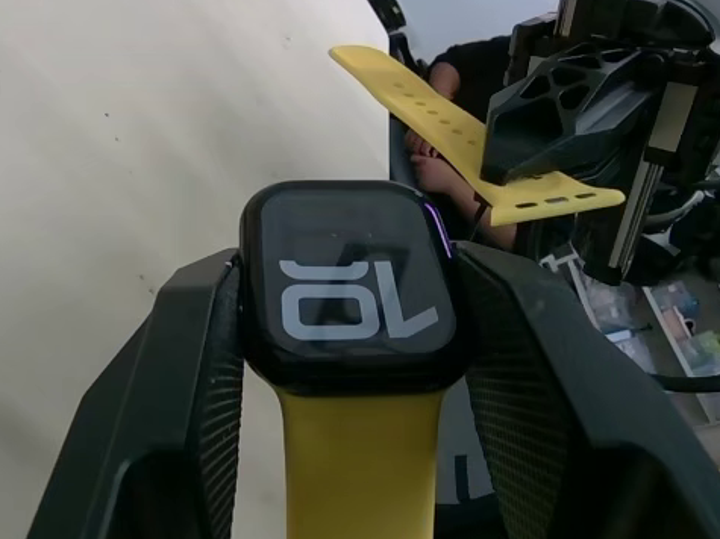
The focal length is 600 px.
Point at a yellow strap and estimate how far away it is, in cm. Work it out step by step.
Location: (360, 453)
Edges: (287, 480), (434, 482)
Span in the image = sqrt((434 - 287)^2 + (482 - 480)^2) = 147 px
Real span ≈ 2.2 cm
Distance from the camera = focal length * real span / span in the image = 600 * 2.2 / 147 = 9.0 cm
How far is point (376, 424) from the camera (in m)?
0.085
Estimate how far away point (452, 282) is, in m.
0.093
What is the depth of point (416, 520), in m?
0.089
